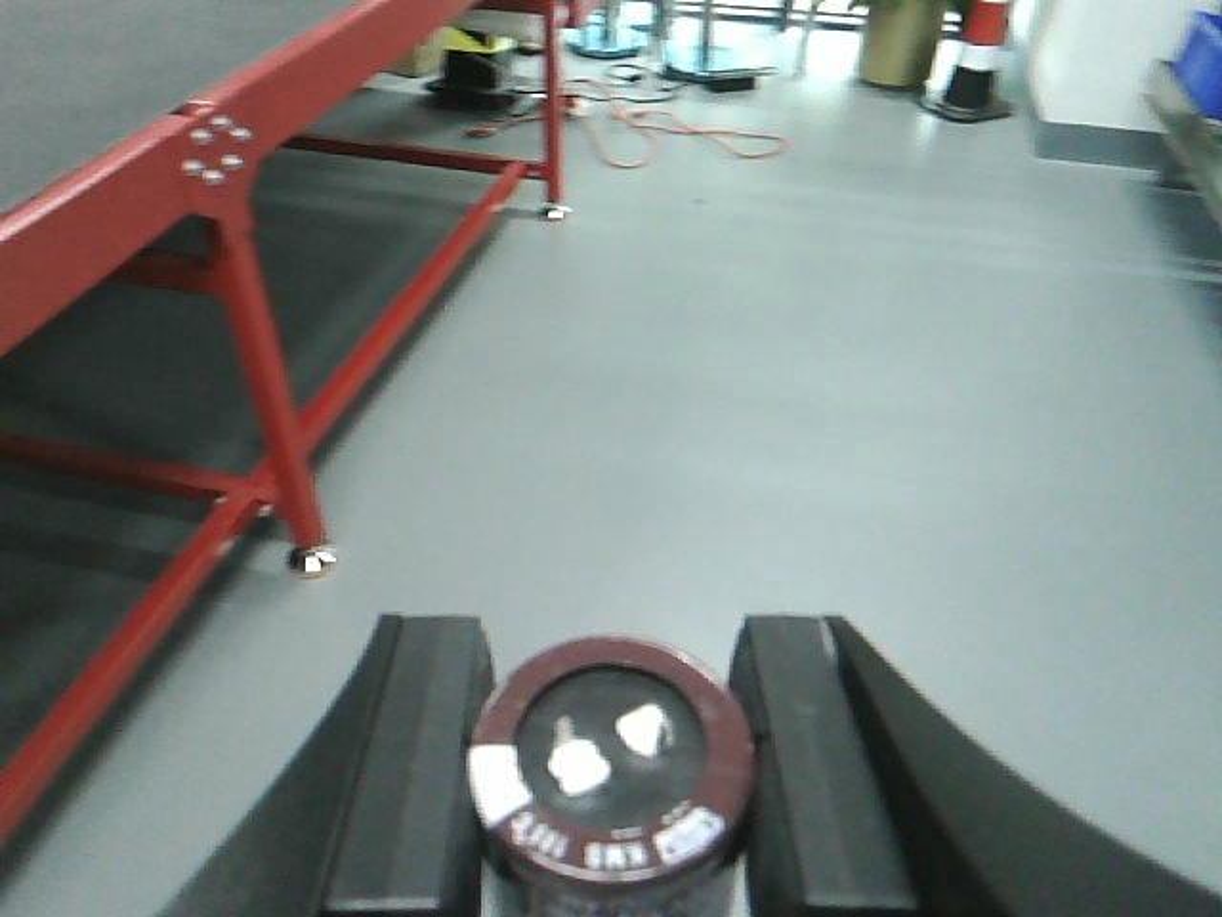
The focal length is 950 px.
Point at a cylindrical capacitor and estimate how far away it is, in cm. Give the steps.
Position in the image: (613, 755)
Opposite edges: (470, 776), (753, 776)
Apparent size = 753 - 470 = 283 px
Real size ~ 3.1 cm
Distance = focal length * real size / apparent size = 950 * 3.1 / 283 = 10.4 cm
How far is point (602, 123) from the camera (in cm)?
313.4
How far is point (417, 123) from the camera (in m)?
3.076
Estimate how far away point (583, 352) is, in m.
2.048
